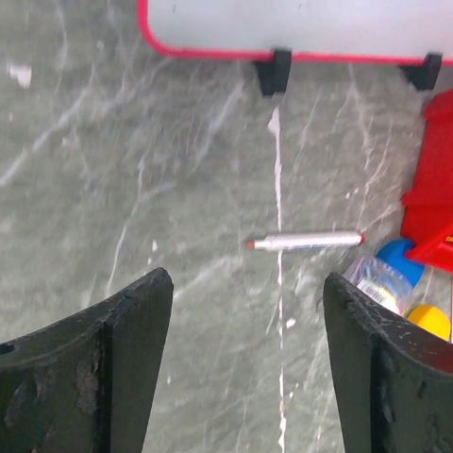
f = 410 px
Prompt: do i go right to grab the blue lid?
Response: yes

Prompt: How distant is the whiteboard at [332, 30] from the gripper fingertips (centimeters)?
Response: approximately 23cm

Prompt: How far to the left or right of where the gripper is pointing is the white marker (centimeters)?
Response: right 2cm

